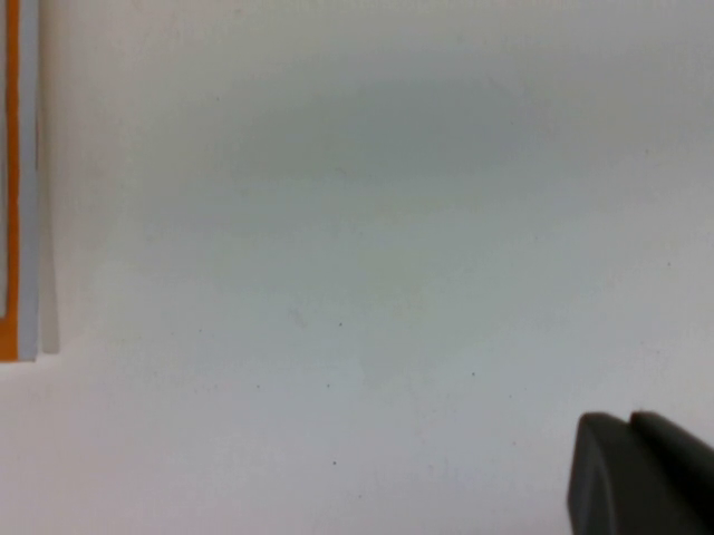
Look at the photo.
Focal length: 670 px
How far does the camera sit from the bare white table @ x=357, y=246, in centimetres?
Roughly 29.4 cm
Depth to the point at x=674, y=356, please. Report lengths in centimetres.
Roughly 27.3 cm
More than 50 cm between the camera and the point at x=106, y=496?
Nope
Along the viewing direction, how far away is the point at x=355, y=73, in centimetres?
Roughly 31.1 cm
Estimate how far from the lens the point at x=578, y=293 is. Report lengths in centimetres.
Roughly 28.1 cm
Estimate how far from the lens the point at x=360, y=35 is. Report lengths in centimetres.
Roughly 31.4 cm
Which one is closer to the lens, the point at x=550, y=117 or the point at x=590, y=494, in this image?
The point at x=590, y=494
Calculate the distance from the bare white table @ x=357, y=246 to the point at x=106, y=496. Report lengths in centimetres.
Roughly 14.8 cm
